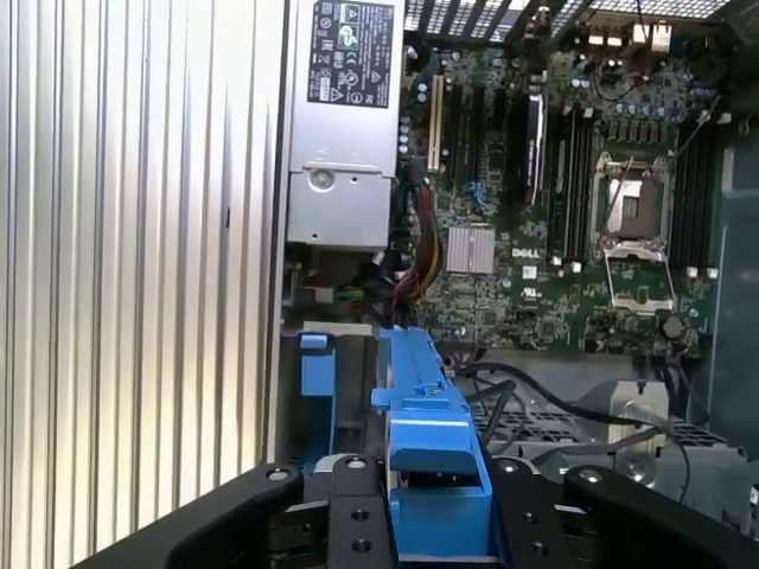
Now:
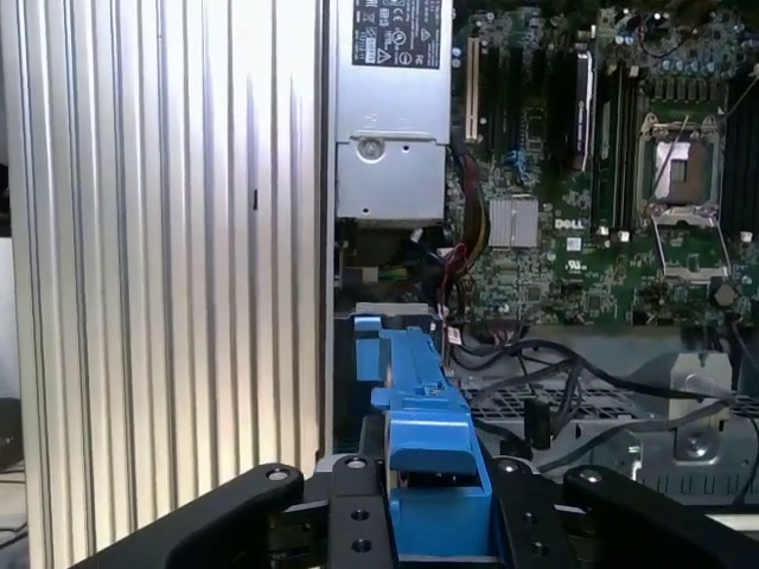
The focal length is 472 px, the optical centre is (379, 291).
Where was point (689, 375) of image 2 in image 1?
[628, 402]
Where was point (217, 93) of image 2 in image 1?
[195, 115]
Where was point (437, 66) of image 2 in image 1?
[385, 106]
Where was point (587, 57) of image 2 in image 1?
[538, 99]
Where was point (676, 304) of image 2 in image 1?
[627, 333]
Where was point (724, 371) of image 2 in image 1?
[661, 400]
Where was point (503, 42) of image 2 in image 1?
[467, 80]
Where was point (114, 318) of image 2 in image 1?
[86, 325]
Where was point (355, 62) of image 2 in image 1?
[309, 99]
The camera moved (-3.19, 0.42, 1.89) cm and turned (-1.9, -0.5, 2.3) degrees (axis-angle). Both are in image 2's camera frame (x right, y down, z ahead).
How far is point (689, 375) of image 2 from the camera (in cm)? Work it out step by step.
Match in image 1: (628, 402)
Lens distortion: small
With the camera's turn undone = (628, 402) rotated by (1.9, 0.5, -2.3) degrees = (635, 376)
Disparity in x = 635 - 689 = -54 px
Pixels from centre = 635 - 379 = 256 px
Depth = (focal length · move right - pixels from centre · move ahead) / disparity = (472 · (-3.19) - 256 · 1.89) / (-54) = (-1505.68 - 483.84) / (-54) = -1989.52 / (-54) = 36.8 cm
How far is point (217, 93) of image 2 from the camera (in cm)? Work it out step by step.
Match in image 1: (195, 115)
Lens distortion: small
With the camera's turn undone = (195, 115) rotated by (1.9, 0.5, -2.3) degrees = (190, 105)
Disparity in x = 190 - 217 = -27 px
Pixels from centre = 190 - 379 = -189 px
Depth = (focal length · move right - pixels from centre · move ahead) / disparity = (472 · (-3.19) - (-189) · 1.89) / (-27) = (-1505.68 - (-357.21)) / (-27) = -1148.47 / (-27) = 42.5 cm
